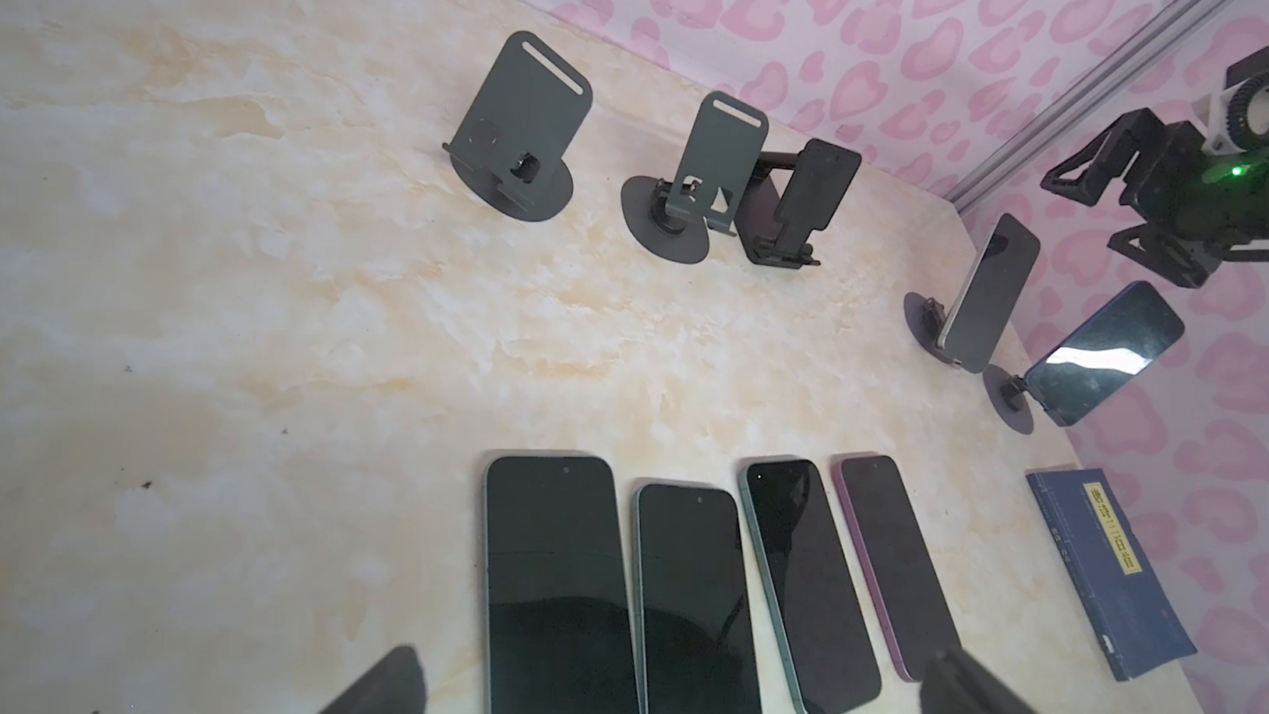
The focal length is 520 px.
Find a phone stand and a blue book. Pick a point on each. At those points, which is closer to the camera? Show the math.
Phone stand: pixel (533, 100), depth ≈ 31.9 cm
Blue book: pixel (1141, 637), depth ≈ 51.1 cm
Depths: 31.9 < 51.1
Answer: phone stand
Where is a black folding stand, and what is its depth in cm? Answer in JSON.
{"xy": [809, 198], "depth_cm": 44.8}
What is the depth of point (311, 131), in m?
0.307
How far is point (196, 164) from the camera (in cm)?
26.6
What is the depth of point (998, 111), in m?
0.719
